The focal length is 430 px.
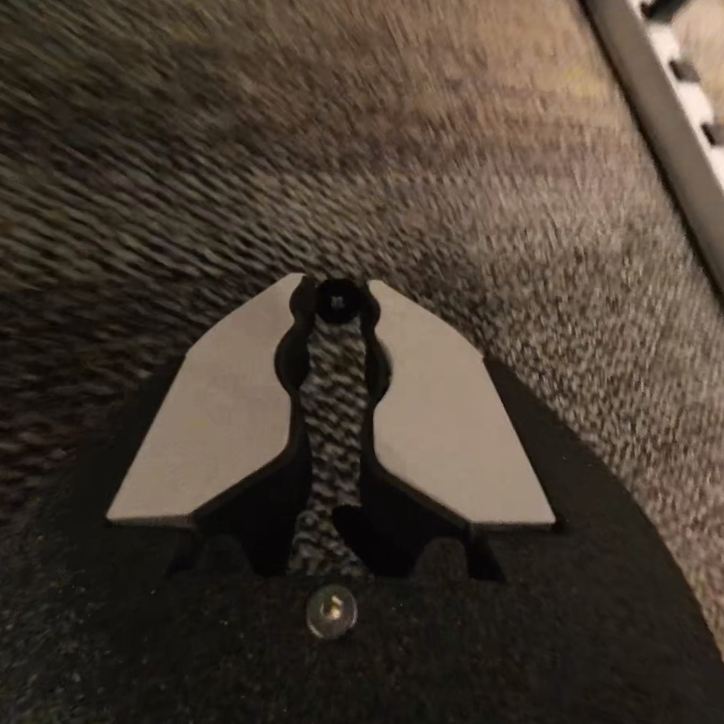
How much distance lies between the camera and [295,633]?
0.05 metres

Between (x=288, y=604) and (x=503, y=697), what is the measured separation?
24 millimetres

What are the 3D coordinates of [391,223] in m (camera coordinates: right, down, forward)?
(0.017, -0.083, 0.244)

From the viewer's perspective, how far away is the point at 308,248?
0.718 feet

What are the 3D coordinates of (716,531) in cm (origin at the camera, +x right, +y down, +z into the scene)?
(21.5, 9.9, 29.1)

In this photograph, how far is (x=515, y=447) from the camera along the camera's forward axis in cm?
7.8

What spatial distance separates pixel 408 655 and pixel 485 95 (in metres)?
0.35

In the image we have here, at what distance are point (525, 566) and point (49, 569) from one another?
2.50 inches

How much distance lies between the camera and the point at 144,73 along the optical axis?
20.0cm

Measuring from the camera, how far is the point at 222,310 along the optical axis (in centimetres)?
19.4

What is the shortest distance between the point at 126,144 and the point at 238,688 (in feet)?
0.74

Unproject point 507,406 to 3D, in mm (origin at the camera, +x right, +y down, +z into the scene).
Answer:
(27, 7, 86)

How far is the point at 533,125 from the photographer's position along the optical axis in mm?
317

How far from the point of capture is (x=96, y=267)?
176 mm

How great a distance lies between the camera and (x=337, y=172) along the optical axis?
9.30 inches

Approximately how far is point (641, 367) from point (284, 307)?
0.28 meters

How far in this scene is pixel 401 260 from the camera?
0.792ft
